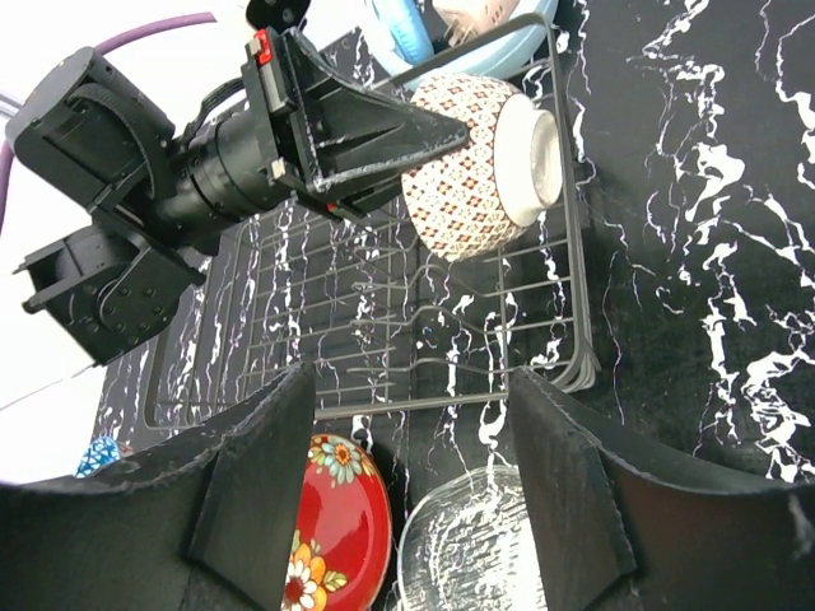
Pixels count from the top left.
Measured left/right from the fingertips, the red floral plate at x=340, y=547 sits 5.9 centimeters left.
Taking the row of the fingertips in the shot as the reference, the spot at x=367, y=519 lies below it.
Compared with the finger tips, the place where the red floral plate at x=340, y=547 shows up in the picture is lower.
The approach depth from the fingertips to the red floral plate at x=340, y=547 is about 3.6 centimeters.
